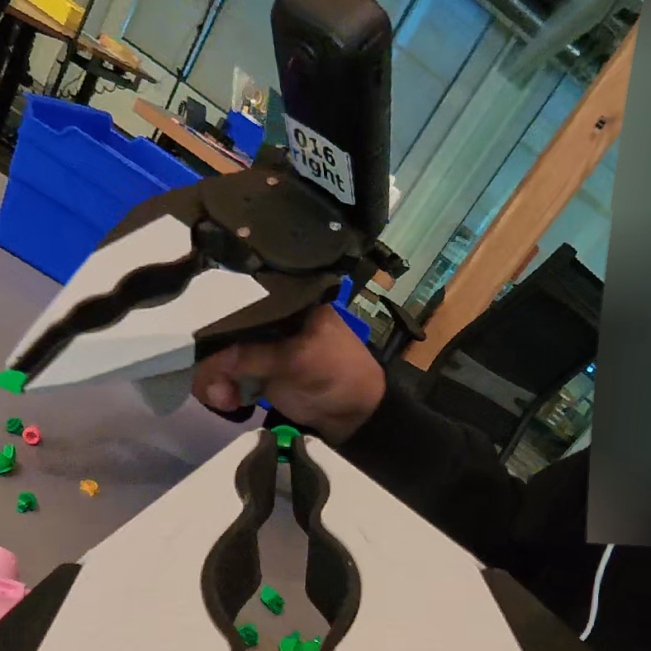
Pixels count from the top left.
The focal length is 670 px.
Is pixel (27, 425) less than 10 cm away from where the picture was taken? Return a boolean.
false
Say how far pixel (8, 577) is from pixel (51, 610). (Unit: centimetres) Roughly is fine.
10 cm
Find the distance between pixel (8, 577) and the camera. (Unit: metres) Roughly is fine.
0.16 m
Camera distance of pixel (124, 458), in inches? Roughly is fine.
13 in
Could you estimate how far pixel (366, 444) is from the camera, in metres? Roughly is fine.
0.39 m
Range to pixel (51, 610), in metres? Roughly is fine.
0.08 m
